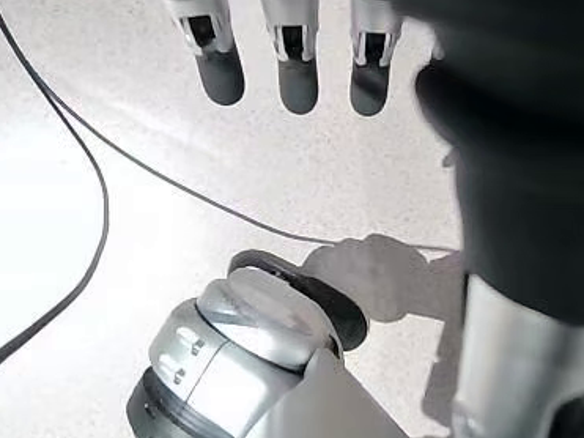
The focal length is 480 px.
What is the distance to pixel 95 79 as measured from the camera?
0.63 metres

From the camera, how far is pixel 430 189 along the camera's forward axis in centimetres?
64.4

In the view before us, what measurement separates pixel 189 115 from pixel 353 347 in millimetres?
365

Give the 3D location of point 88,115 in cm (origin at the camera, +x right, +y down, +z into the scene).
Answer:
(-24.9, -12.7, 63.1)

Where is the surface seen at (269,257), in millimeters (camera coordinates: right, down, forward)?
(-27, 50, 630)

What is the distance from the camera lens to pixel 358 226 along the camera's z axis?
2.101 feet

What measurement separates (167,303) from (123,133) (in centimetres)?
22.0

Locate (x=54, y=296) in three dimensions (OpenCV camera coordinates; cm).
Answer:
(-28.6, 9.5, 61.3)

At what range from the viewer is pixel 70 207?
0.62m

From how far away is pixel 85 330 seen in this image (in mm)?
611

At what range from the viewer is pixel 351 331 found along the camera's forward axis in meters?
0.61

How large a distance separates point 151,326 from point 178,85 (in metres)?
0.30

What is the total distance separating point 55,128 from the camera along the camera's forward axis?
0.63 meters

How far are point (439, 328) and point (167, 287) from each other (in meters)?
0.36

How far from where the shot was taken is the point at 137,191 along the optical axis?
62.7 centimetres

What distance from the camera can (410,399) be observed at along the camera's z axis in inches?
24.58

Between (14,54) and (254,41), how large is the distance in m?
0.29

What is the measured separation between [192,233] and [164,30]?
0.844 feet
